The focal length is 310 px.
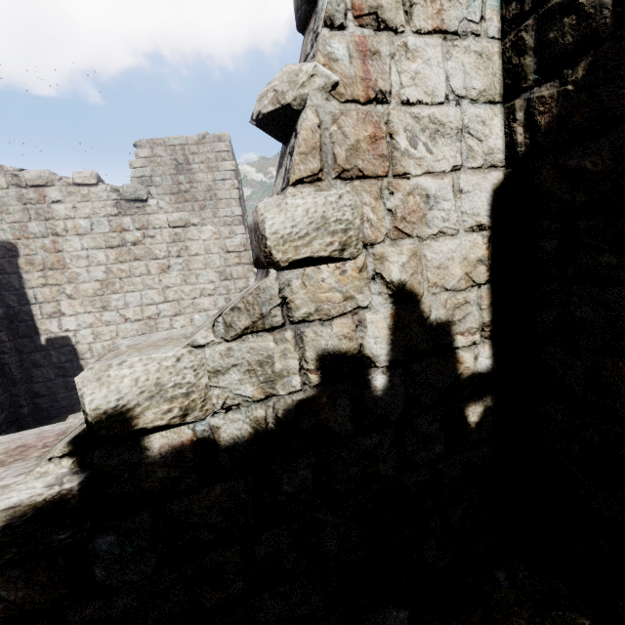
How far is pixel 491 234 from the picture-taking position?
260 cm

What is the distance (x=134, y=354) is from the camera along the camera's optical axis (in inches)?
76.7

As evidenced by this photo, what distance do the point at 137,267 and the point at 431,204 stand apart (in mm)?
10027

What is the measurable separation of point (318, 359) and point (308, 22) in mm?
2750

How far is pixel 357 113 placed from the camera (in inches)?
84.3

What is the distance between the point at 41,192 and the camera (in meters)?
9.13

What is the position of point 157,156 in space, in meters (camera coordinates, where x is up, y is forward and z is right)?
(7.09, 14.22, -7.04)

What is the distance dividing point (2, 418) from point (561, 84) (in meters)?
13.0

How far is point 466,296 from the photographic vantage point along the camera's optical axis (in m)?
2.59

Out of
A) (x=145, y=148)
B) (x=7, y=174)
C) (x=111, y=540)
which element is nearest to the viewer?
(x=111, y=540)

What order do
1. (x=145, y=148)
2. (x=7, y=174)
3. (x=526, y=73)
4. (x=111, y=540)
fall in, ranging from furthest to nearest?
(x=145, y=148), (x=7, y=174), (x=526, y=73), (x=111, y=540)

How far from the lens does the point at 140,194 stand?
976cm

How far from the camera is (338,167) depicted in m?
2.14

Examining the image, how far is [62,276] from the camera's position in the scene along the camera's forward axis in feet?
31.0

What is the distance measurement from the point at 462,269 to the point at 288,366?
5.30 feet

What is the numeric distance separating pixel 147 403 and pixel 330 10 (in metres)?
2.73

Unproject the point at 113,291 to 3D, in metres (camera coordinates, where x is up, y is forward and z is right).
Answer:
(0.66, 9.88, -6.28)

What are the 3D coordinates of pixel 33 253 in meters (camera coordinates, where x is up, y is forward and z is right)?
(1.74, 9.20, -8.21)

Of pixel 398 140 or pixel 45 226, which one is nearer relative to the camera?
pixel 398 140

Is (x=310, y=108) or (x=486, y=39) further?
(x=486, y=39)

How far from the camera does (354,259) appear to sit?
2234 millimetres

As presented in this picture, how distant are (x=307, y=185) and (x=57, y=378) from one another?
11.3 metres

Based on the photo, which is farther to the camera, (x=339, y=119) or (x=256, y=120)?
(x=256, y=120)
